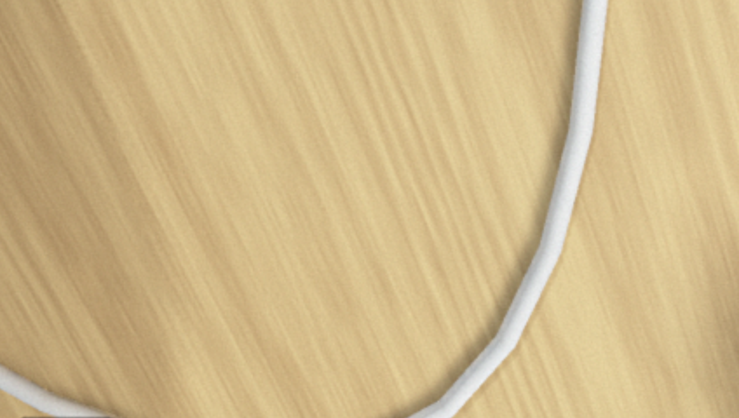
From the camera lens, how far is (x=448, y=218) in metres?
0.212

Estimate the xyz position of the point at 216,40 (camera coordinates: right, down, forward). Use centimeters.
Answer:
(-2.4, -2.7, 19.6)

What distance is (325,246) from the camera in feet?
0.698

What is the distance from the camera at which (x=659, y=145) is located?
0.208 meters

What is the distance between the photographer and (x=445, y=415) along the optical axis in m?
0.225

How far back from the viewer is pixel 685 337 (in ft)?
0.737

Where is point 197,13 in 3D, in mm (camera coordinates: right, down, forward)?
(-27, -31, 193)

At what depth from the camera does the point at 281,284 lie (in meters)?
0.216

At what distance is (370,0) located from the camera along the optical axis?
194 millimetres

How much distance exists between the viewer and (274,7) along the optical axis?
0.194 m

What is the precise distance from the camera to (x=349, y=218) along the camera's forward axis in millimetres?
211

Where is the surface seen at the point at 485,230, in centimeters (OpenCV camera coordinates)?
(2.0, 0.4, 21.3)
